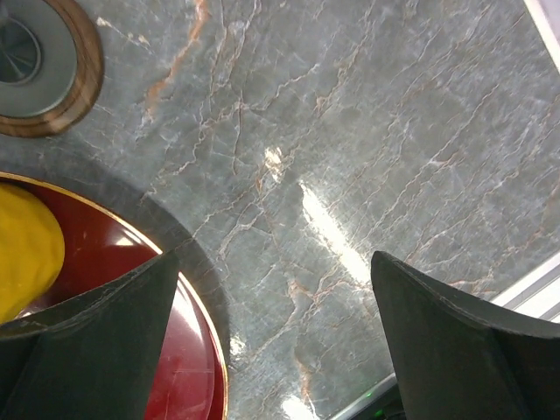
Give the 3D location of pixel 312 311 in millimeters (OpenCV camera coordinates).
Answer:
(26, 76, 258)

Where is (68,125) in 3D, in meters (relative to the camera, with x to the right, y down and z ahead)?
(-0.129, -0.052, 0.209)

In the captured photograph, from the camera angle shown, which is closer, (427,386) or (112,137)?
(427,386)

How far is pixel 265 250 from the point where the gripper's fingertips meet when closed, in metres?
0.096

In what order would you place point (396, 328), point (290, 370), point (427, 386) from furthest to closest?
point (290, 370)
point (396, 328)
point (427, 386)

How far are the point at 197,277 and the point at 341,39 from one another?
0.188 meters

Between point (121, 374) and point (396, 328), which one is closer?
point (121, 374)

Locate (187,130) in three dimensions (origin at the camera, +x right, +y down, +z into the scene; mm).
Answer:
(-59, -52, 223)

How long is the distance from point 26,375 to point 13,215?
15.5cm

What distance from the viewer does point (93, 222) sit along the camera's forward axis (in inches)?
8.56

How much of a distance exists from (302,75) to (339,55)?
0.028 metres

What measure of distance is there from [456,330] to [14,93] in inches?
9.75

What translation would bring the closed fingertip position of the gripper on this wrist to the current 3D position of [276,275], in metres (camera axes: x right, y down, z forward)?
(0.001, 0.026, 0.100)

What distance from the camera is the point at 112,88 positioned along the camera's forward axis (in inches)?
8.37

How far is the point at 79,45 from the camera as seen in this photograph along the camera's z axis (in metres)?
0.199

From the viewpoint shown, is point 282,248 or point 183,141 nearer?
point 183,141

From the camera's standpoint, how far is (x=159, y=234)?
0.234 m

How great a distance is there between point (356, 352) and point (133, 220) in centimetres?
19.4

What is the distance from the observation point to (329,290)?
0.256m

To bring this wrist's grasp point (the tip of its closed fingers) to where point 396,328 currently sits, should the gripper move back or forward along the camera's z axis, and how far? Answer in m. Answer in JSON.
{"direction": "back", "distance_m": 0.032}

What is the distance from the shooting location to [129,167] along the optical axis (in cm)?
22.3

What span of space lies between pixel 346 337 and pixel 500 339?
216mm

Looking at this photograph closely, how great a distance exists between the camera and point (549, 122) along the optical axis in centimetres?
24.8

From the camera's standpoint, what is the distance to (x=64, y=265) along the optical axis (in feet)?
0.733

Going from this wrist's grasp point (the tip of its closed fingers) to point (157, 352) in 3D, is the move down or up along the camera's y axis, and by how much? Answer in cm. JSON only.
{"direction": "down", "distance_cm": 3.1}

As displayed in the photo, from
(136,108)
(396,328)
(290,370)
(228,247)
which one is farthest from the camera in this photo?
(290,370)

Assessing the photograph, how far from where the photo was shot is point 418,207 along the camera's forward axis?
0.250m
